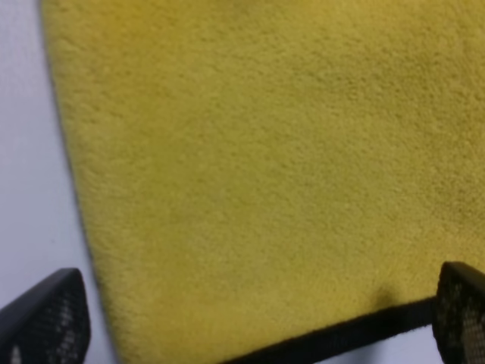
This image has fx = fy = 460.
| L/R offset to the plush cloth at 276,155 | 0.3 inches to the right |
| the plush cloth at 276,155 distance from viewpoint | 5.0 inches |
